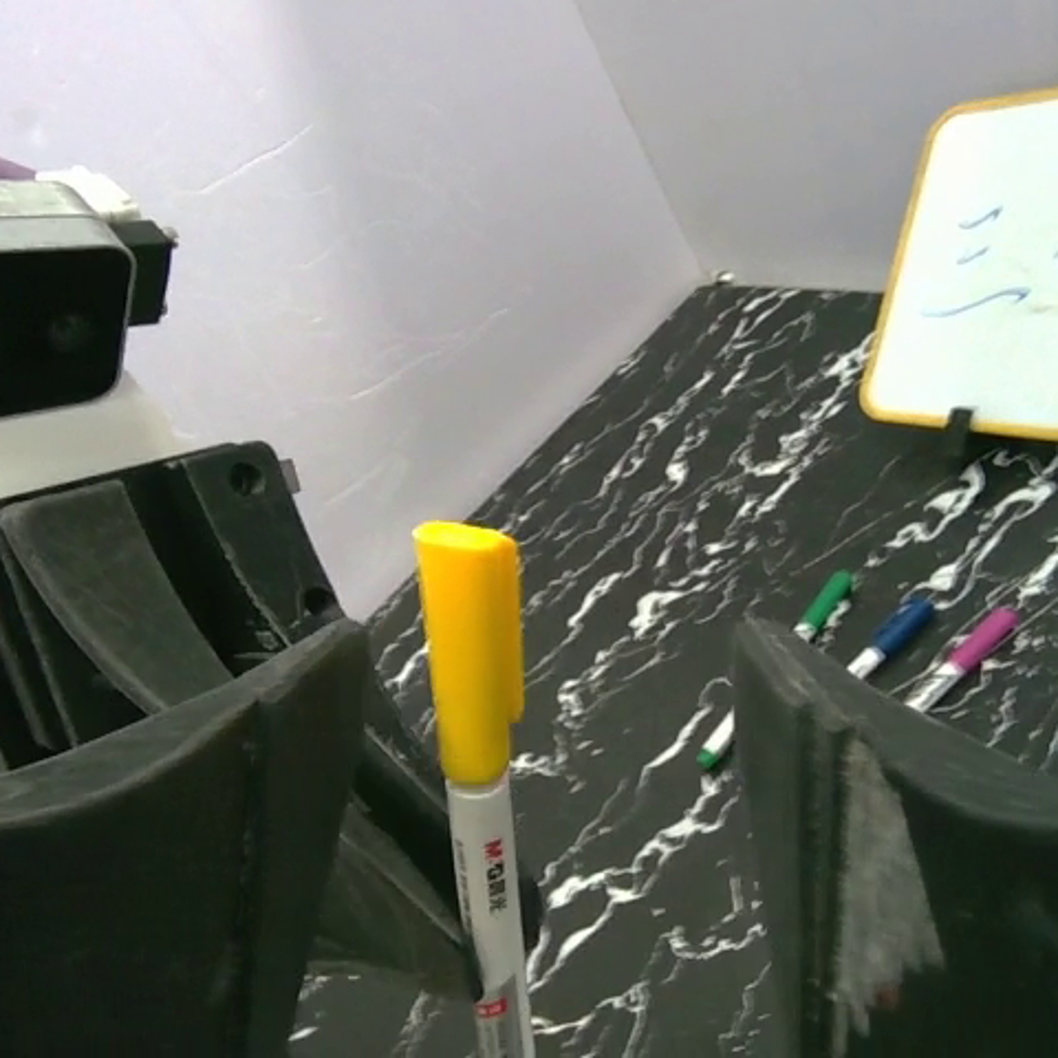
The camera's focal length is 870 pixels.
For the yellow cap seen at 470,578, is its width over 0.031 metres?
no
